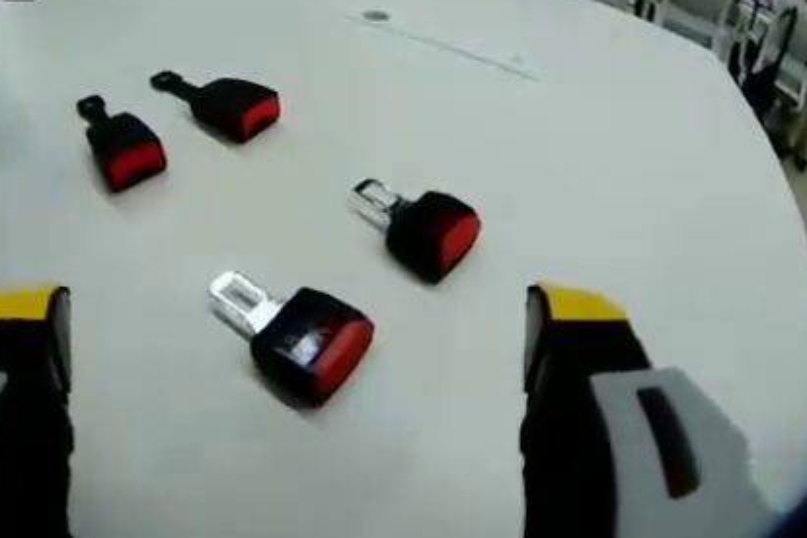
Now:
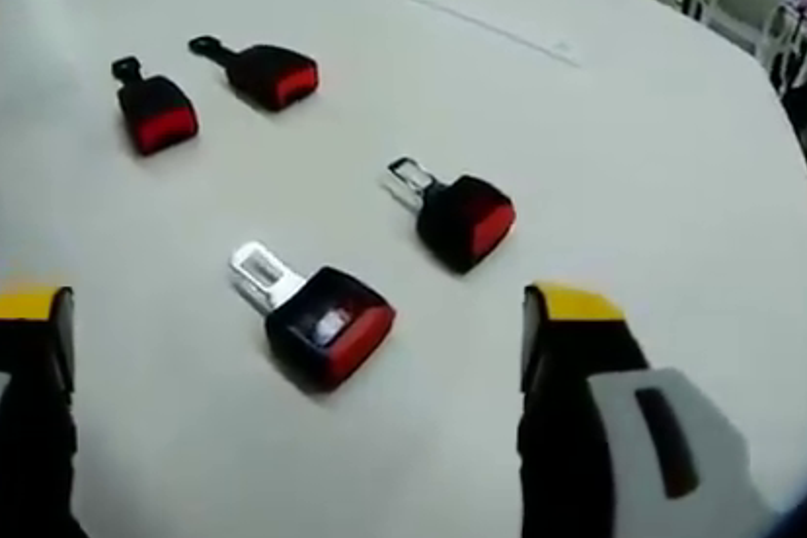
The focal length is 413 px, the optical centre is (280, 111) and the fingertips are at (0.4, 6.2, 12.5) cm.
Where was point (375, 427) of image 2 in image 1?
[360, 439]
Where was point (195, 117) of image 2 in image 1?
[163, 152]
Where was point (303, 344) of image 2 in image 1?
[290, 363]
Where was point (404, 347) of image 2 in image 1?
[383, 360]
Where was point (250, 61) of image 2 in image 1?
[213, 94]
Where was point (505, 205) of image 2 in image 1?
[470, 216]
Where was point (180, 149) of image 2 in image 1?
[150, 184]
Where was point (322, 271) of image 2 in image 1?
[300, 292]
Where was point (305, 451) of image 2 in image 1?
[299, 464]
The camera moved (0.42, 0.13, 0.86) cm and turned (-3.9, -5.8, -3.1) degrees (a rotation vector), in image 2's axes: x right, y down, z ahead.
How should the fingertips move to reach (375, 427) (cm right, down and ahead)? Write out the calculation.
In image 1: (360, 439)
Lens distortion: too large to triangulate
Estimated depth ≈ 14.3 cm
Right of the camera ≈ 4.3 cm
Down from the camera ≈ 14.4 cm
Offset = (right, down, depth) - fingertips = (4.3, 14.4, 14.3) - (0.4, 6.2, 12.5) = (3.9, 8.2, 1.8) cm
Between the fingers? no
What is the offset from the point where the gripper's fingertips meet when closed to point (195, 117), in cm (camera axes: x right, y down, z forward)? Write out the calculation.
In image 1: (163, 152)
Lens distortion: too large to triangulate
Estimated depth ≈ 30.4 cm
Right of the camera = (x - centre x) · depth / focal length = (195 - 280) · 30.4 / 413 = -6.3 cm
Down from the camera = (y - centre y) · depth / focal length = (117 - 111) · 30.4 / 413 = 0.4 cm
Offset = (right, down, depth) - fingertips = (-6.3, 0.4, 30.4) - (0.4, 6.2, 12.5) = (-6.7, -5.8, 17.9) cm
Between the fingers? no
